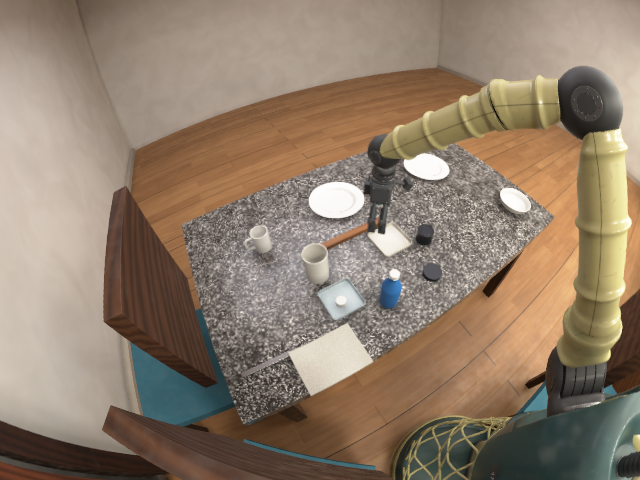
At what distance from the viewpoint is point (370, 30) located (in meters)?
4.29

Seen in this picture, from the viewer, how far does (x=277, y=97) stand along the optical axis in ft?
14.55

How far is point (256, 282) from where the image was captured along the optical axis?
1061 mm

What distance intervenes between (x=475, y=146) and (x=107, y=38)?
5.19m

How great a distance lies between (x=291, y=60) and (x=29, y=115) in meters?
4.05

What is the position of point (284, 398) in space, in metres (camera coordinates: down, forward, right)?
(0.482, 0.766, -0.108)

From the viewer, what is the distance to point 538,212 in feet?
3.88

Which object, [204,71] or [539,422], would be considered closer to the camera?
[539,422]

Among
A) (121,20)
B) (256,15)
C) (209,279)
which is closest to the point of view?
(209,279)

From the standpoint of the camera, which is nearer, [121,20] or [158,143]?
[121,20]

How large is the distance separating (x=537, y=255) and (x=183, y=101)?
495.5 centimetres

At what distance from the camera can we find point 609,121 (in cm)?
20.9

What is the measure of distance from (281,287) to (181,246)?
1636 mm

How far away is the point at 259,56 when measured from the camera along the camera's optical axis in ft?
12.61

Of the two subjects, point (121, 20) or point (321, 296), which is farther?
point (121, 20)

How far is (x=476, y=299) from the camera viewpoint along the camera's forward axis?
1718mm

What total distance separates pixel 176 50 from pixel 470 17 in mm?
5540

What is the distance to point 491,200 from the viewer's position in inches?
49.65

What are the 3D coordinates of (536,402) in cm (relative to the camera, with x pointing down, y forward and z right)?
(68.0, 80.3, 90.6)

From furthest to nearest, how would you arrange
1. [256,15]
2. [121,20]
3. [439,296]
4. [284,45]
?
[284,45], [256,15], [121,20], [439,296]

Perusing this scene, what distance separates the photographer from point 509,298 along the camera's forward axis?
168.1 cm

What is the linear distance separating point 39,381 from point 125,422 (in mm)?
1059

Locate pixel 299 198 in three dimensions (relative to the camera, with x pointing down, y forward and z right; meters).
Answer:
(-0.202, 1.366, -0.100)
